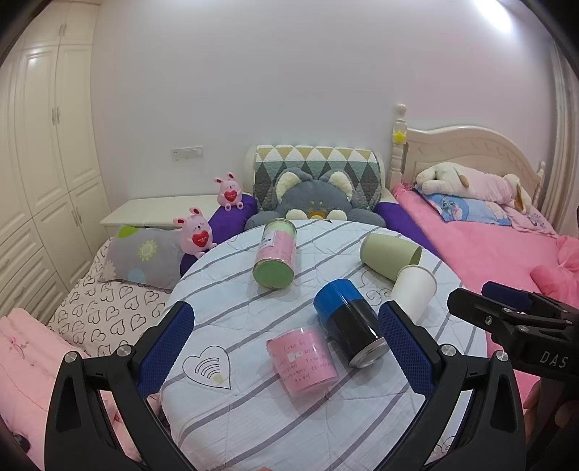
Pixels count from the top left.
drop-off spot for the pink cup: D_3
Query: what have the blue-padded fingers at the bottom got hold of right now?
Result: nothing, they look empty
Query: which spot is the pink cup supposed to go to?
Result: the pink cup should go to D_3.
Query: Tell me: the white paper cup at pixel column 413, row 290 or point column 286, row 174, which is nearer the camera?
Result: The white paper cup at pixel column 413, row 290.
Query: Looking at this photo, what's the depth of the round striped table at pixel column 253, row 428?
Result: 17.5 cm.
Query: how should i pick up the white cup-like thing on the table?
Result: grip it gently around its sides, since it may be light and could get squashed.
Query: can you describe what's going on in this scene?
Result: it's a bedroom with a striped round table in the middle, holding several cup- or can-shaped objects in pink, green, white and dark blue. behind it are a big grey plush toy and a couple of small pink ones, with pink bedding off to the right and white cupboards on the left. black gripper parts with dark blue pads show in the foreground.
